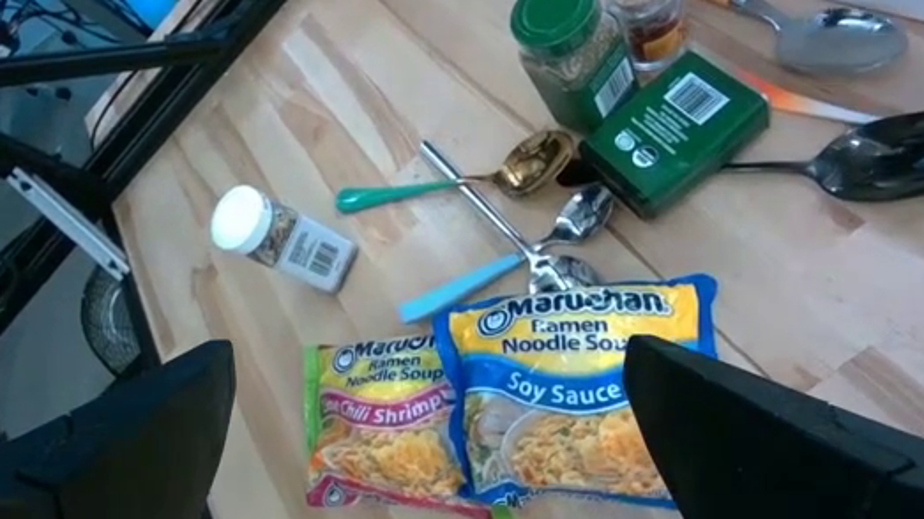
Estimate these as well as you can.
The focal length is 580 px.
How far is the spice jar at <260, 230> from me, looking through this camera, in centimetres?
36.6 centimetres.

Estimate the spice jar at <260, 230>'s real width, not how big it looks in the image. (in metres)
0.040 metres.

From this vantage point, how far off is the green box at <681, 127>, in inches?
12.3 inches.

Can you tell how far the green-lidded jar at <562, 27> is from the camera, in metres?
0.285 metres.

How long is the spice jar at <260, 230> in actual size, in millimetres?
107 millimetres.

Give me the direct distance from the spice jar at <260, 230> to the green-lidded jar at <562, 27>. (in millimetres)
209 millimetres.

